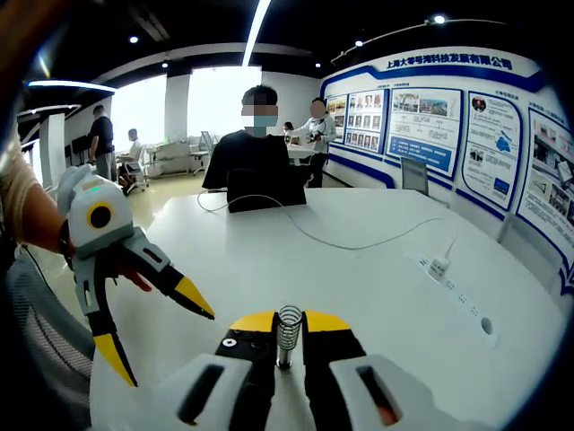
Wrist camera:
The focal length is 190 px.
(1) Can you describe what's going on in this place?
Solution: This looks like an office where grippers with yellow-tipped jaws are being used at a large white table. A person in a dark top and a face mask sits across the table, and several other people are in the background. Bright windows and a wall of display panels surround the room.
(2) From the camera, how far is the spring near (288, 329)?
Solution: about 0.11 m
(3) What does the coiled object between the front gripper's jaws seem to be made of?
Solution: It seems to be made of shiny, silvery metal.
(4) Compared with the spot at pixel (147, 200), is the spot at pixel (214, 127) closer to the camera?
Solution: no
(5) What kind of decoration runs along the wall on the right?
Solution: The wall has blue and white display panels with photos and Chinese text.
